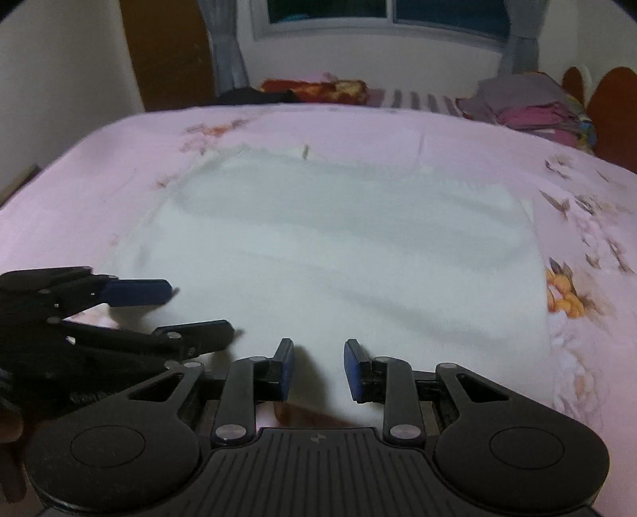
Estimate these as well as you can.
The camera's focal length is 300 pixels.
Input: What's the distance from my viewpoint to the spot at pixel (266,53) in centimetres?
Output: Approximately 159 cm
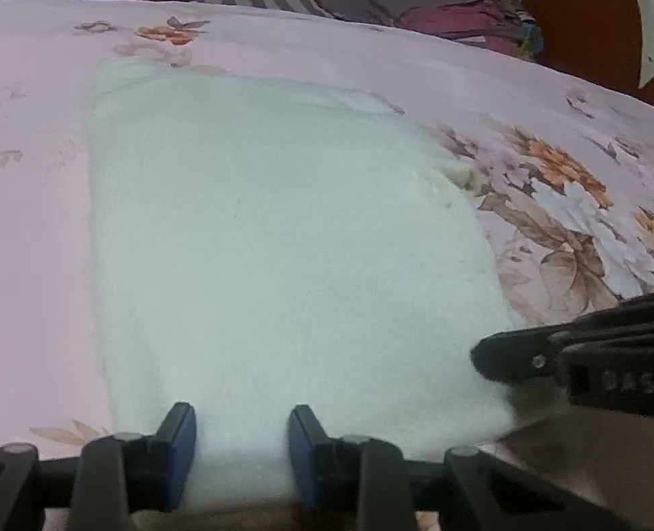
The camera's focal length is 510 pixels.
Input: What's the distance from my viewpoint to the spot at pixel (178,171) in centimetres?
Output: Approximately 23 cm
